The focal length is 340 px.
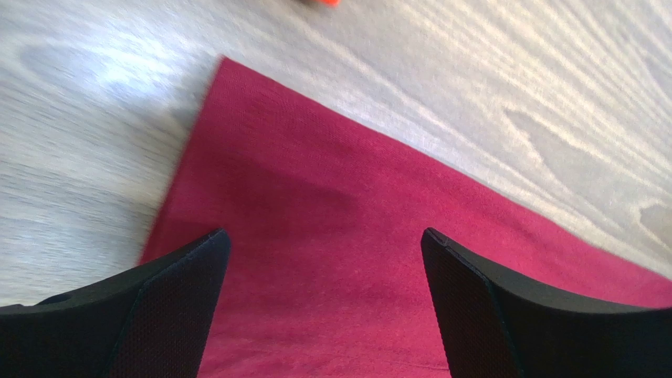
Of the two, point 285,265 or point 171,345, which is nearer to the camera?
point 171,345

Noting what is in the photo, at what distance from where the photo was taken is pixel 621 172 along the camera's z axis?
26.9cm

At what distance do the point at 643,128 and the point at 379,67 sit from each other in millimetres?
242

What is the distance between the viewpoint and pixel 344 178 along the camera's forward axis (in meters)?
0.173

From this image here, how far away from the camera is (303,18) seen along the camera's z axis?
151 mm

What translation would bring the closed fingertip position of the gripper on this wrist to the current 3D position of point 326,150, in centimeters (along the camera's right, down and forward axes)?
(0.0, -4.0, 1.8)

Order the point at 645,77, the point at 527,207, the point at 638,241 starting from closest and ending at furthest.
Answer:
the point at 527,207
the point at 645,77
the point at 638,241

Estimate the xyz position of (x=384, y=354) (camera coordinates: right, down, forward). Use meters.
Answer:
(0.028, 0.099, 0.209)

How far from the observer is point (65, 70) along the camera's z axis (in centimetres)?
12.3

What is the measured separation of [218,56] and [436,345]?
212 millimetres

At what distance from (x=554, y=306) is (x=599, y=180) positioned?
0.255m

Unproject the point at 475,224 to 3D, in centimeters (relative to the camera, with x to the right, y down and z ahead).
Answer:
(8.7, 1.9, 21.6)

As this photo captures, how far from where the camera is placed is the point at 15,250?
128 mm

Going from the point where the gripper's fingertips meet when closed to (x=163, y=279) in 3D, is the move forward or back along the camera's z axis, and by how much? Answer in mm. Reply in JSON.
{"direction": "back", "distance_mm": 55}

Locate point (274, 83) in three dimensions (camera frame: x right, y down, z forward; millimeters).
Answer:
(-28, -49, 151)

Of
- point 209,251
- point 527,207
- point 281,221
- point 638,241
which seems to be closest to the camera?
point 209,251

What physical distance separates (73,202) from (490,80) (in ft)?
0.708

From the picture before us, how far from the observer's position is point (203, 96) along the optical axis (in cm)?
14.2

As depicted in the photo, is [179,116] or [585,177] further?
[585,177]

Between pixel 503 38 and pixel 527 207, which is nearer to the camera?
pixel 503 38

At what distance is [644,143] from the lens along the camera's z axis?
27.3 centimetres

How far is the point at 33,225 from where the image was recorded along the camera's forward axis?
129 mm

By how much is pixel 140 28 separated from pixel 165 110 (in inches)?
1.22

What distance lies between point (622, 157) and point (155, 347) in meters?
0.332

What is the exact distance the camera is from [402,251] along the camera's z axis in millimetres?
196

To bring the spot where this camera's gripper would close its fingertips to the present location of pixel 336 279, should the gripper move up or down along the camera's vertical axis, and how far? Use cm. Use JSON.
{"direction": "down", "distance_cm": 2.7}

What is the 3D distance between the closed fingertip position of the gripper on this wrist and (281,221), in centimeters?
2.8
